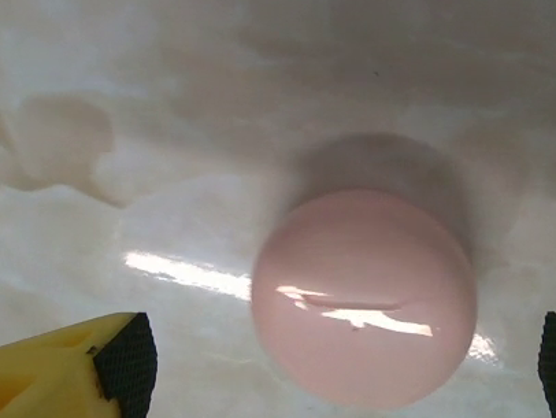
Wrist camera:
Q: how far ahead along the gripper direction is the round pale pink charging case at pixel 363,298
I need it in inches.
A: 0.7
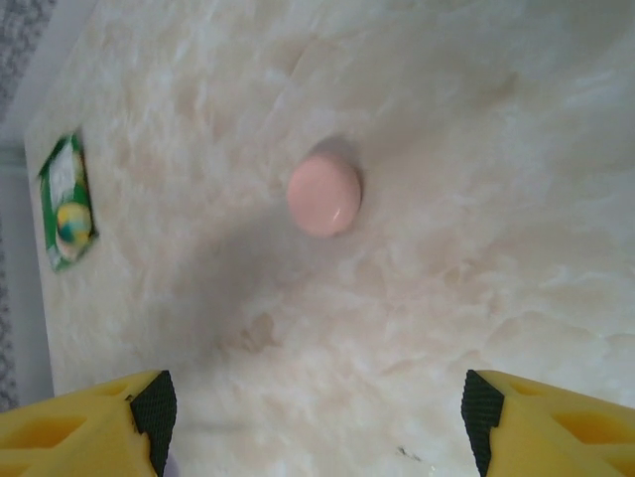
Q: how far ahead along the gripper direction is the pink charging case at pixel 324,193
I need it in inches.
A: 5.6
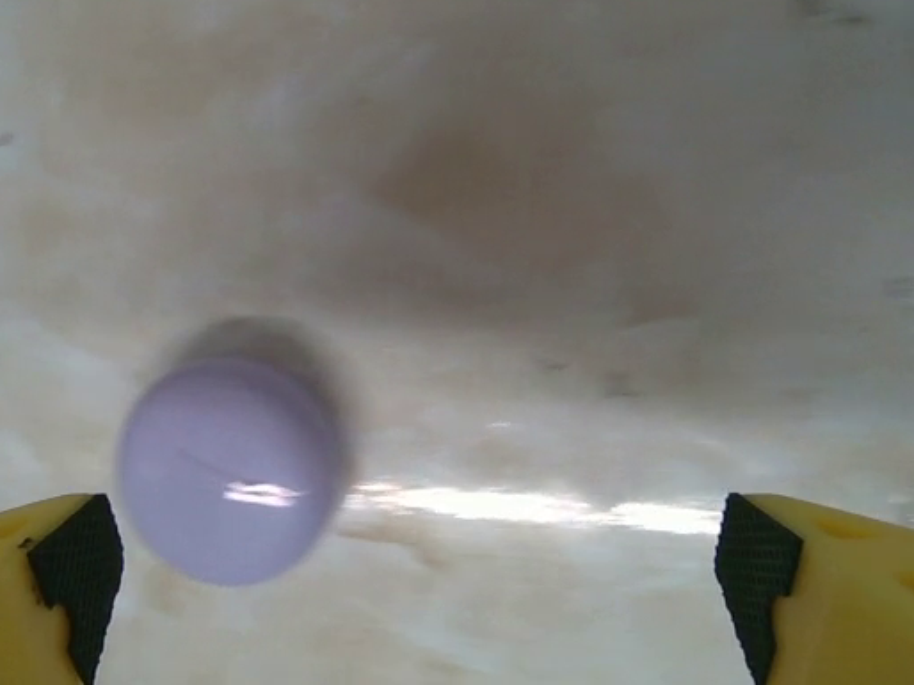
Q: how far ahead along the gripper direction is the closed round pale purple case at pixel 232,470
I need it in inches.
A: 1.7
